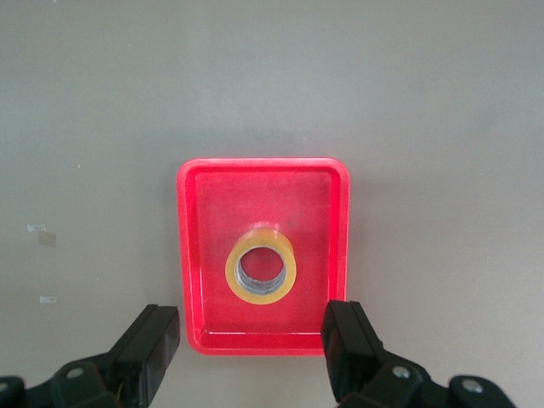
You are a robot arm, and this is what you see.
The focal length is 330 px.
Q: Which of the two, the tape or the red tray @ (229, 197), is wider in reality?
A: the red tray
Q: As seen in the frame, should the red tray @ (229, 197) be carried up or down to reach the tape?
A: down
